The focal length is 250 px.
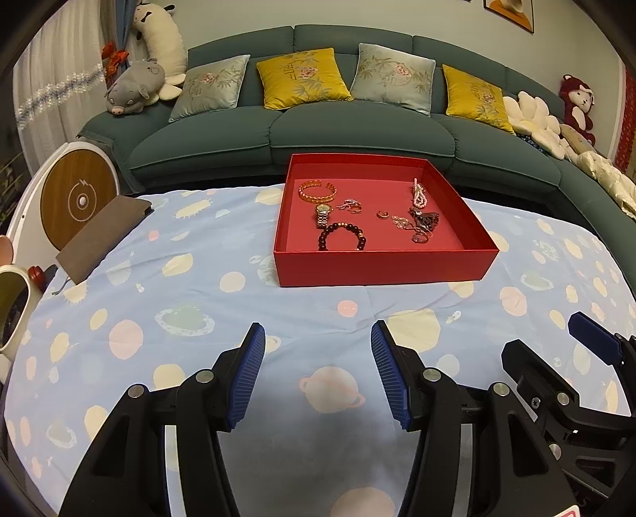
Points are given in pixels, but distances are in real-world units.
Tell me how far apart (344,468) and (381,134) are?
35.91 inches

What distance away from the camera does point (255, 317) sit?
9.01 inches

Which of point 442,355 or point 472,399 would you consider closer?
point 472,399

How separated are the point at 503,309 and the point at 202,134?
41.95 inches

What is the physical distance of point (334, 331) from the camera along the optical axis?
0.718ft

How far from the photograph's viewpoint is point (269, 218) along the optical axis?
335 millimetres

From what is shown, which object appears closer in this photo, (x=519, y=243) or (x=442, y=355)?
(x=442, y=355)

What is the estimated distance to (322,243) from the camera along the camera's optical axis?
0.961ft

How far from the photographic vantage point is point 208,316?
8.98 inches

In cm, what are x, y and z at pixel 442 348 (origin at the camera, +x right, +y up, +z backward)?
(11.5, -7.6, -20.1)

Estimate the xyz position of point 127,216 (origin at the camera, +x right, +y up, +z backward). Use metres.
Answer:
(-0.349, 0.092, -0.341)

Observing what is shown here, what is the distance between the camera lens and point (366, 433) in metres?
0.154

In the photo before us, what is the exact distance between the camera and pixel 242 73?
3.179ft

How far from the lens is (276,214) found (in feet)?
1.120

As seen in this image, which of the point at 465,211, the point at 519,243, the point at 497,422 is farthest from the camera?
the point at 519,243

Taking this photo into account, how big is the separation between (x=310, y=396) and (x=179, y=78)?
67.15 inches

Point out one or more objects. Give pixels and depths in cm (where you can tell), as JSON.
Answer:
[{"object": "pink pearl strand", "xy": [418, 197]}, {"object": "dark bead bracelet", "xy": [342, 235]}, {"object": "watch", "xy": [323, 215], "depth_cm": 31.2}, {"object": "brown pouch", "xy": [103, 235]}, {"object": "green sofa", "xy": [358, 131], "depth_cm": 77.6}, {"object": "small ring", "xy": [382, 215]}]

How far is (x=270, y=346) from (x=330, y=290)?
8.4cm
